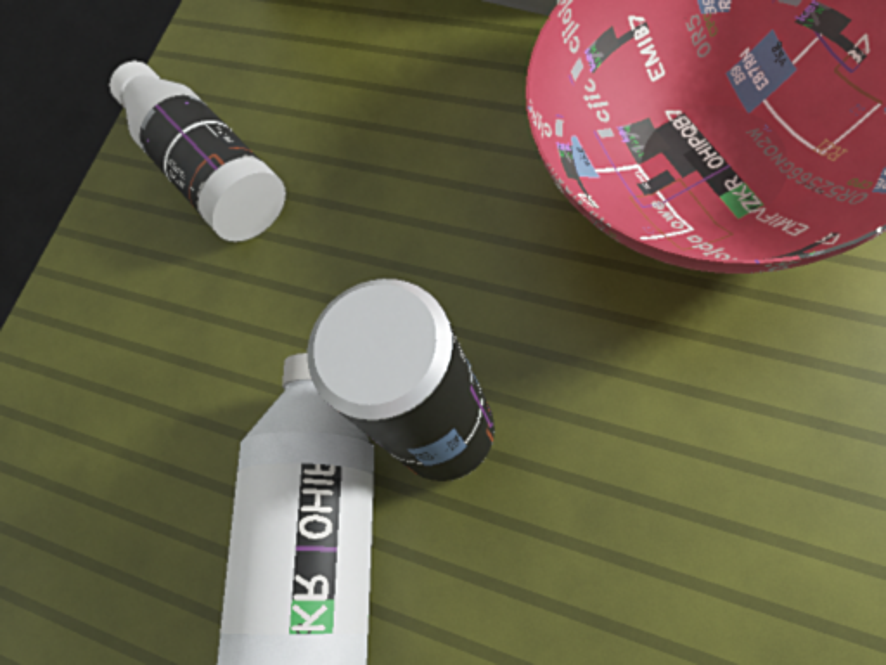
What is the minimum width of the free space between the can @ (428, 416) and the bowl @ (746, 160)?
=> approx. 0.086 meters
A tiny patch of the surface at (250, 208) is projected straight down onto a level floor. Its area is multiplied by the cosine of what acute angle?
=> approx. 90°
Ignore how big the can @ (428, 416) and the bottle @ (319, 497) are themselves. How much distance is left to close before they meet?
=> approx. 0.006 meters
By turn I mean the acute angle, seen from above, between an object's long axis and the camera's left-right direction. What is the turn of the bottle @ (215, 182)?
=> approx. 48°
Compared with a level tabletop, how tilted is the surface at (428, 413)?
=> approx. 90°
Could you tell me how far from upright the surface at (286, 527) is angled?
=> approx. 81°
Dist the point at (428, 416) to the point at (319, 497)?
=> approx. 0.083 meters
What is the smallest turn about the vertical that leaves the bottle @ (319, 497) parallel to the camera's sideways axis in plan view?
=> approx. 90°
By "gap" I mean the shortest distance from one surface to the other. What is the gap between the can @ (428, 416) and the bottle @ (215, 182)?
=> approx. 0.147 meters
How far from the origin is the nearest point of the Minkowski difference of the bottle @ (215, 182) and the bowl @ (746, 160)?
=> approx. 0.154 meters
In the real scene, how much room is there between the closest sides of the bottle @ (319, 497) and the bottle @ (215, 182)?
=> approx. 0.101 meters
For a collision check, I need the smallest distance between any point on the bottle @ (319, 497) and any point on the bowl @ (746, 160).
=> approx. 0.136 meters
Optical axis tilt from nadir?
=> approx. 24°
